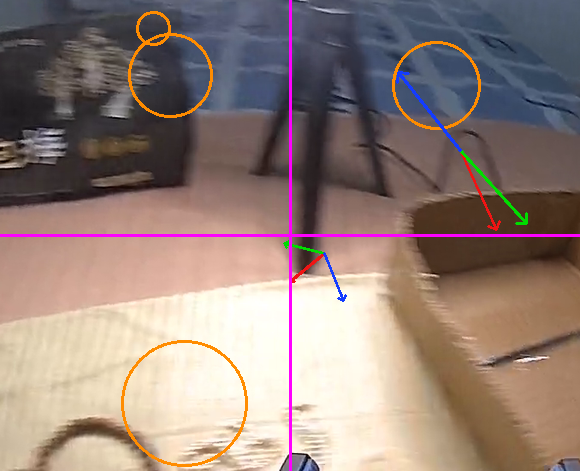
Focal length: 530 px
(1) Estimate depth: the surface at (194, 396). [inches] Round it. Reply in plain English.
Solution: About 11 in from the camera.
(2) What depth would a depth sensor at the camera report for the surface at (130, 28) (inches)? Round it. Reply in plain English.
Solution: I'd say 14 in.
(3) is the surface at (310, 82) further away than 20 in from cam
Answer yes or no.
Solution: no
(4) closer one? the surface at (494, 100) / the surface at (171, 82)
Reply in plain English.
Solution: It's the surface at (171, 82).
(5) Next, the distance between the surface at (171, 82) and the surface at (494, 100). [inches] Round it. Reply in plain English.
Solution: Close to 18 in.
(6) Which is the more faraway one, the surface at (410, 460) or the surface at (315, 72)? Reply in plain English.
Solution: The surface at (315, 72) is more distant.
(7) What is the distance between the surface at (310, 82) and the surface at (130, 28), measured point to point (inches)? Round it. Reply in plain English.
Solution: Best guess: 6 in.
